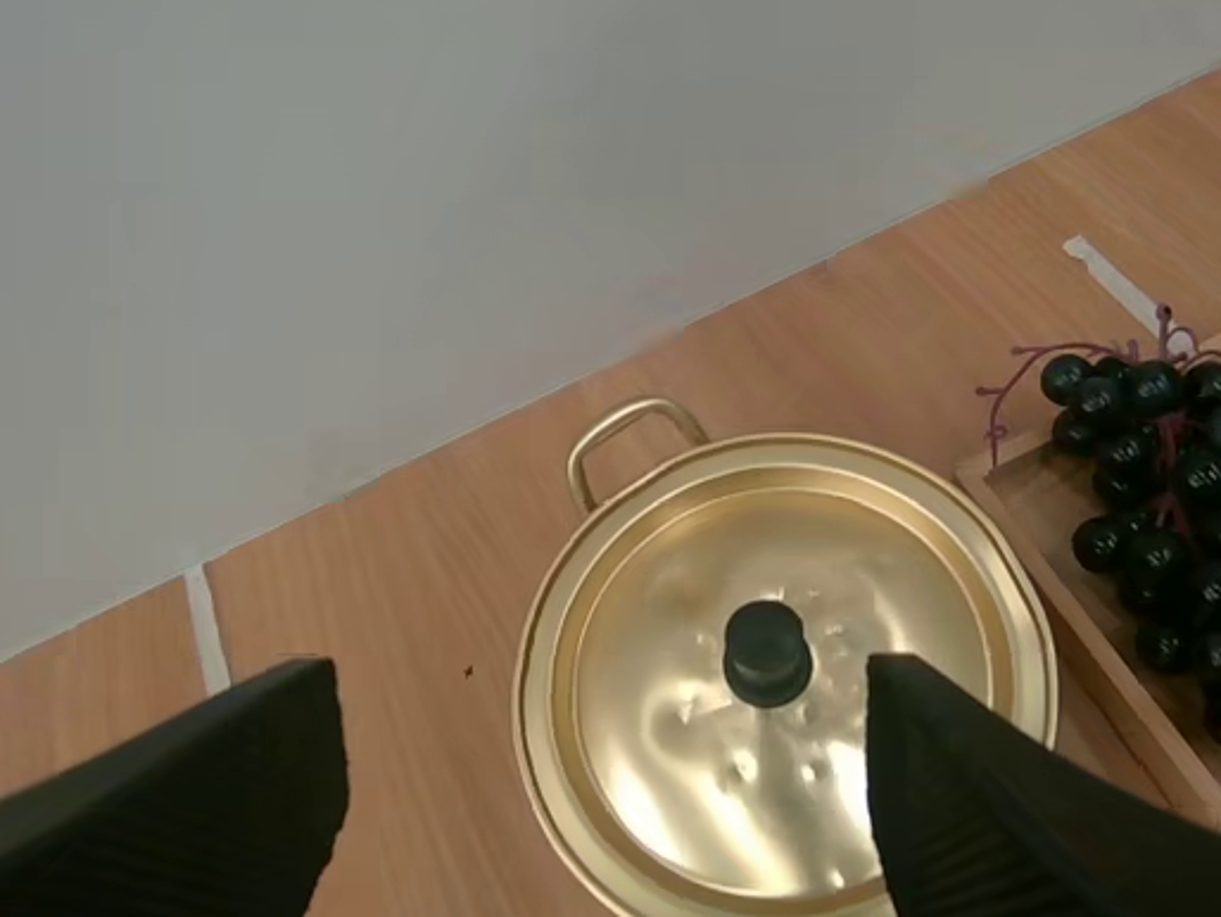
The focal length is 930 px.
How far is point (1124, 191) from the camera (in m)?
0.458
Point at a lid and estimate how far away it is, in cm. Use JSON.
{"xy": [777, 694], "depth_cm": 27.7}
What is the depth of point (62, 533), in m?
0.386
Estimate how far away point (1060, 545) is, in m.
0.361
